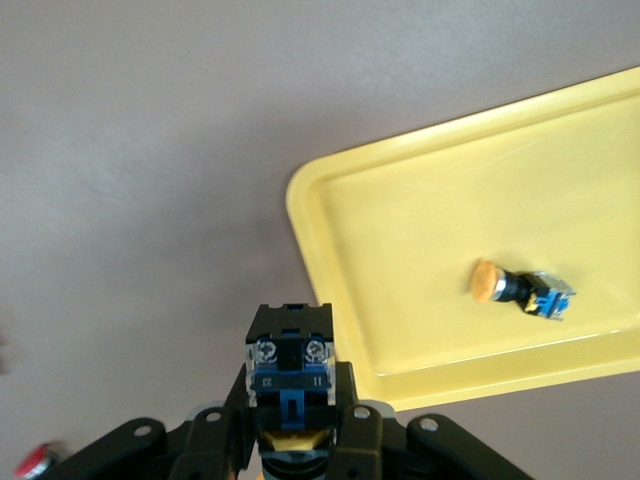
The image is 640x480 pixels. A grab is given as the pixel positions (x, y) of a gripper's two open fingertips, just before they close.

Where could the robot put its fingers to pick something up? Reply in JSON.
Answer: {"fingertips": [[506, 310], [527, 261]]}

